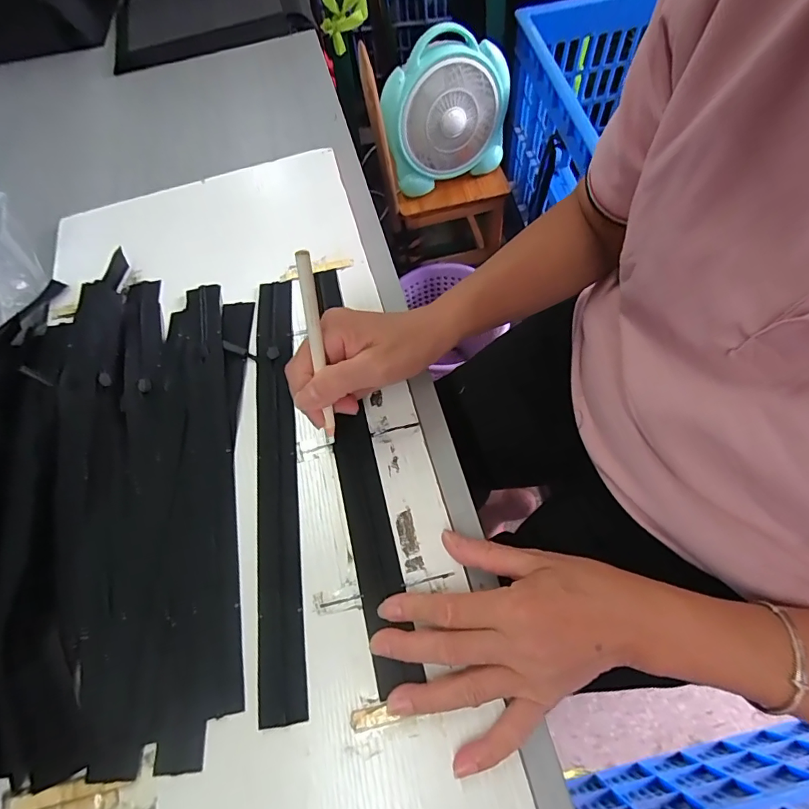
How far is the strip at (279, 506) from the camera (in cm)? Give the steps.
Edge pixels: (279, 282), (285, 727)
True span across the view ~ 35.0 cm
Span in pixels = sqrt((285 - 279)**2 + (727 - 282)**2) = 445 px
Focal length ~ 460 px
Distance from the camera = focal length * true span / span in pixels = 460 * 35.0 / 445 = 36.2 cm
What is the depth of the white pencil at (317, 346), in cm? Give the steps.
Edge pixels: (301, 250), (332, 442)
True span across the view ~ 13.0 cm
Span in pixels = sqrt((332 - 301)**2 + (442 - 250)**2) = 194 px
Distance from the camera = focal length * true span / span in pixels = 460 * 13.0 / 194 = 30.8 cm
